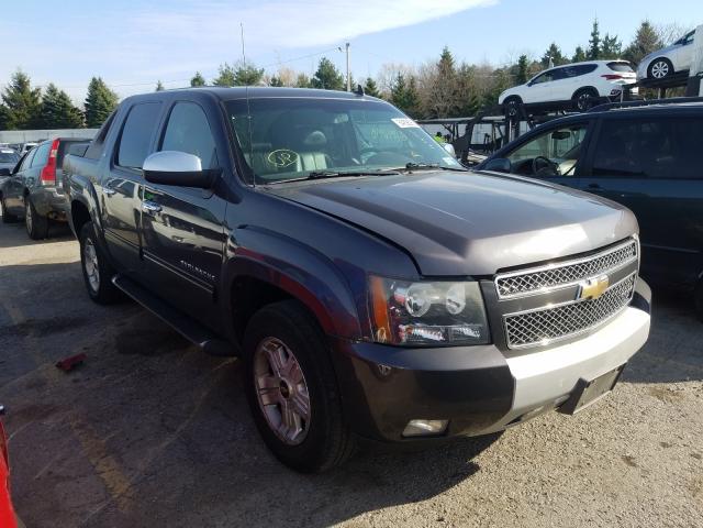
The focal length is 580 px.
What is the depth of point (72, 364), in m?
4.133
